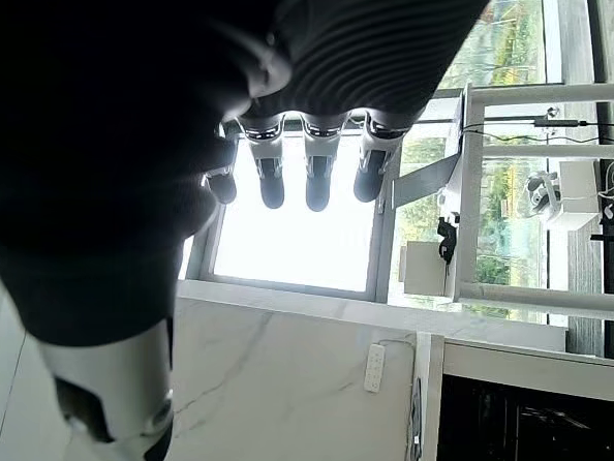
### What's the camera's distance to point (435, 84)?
roughly 9.6 cm

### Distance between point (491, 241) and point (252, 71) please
roughly 182.5 cm

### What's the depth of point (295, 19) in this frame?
roughly 6.6 cm

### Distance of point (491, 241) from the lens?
roughly 164.4 cm

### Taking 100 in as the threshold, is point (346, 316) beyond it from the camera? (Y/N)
N

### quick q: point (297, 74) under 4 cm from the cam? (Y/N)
N

